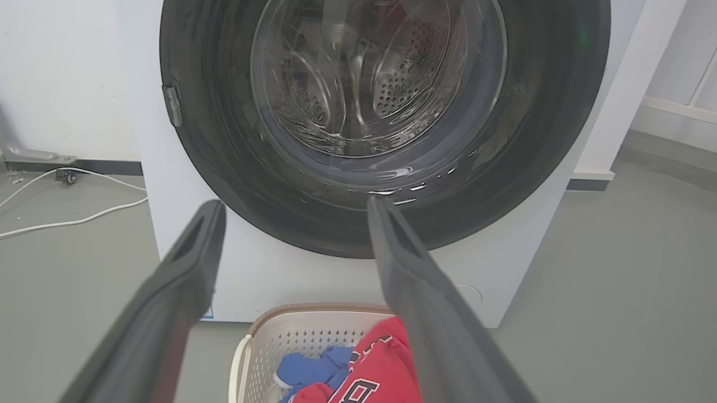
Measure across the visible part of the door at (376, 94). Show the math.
Physical span ≈ 49.5 cm
Opposite edges: (163, 94), (596, 94)
Span in pixels = 596 - 163 = 433 px
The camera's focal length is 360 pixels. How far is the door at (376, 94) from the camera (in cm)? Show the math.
Depth = focal length · physical span / span in pixels = 360 · 49.5 / 433 = 41.2 cm
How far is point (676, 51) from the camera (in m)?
1.34
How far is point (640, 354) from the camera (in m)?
0.67
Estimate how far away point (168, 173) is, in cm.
50.9
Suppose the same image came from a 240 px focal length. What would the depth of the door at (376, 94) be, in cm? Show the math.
Depth = focal length · physical span / span in pixels = 240 · 49.5 / 433 = 27.4 cm
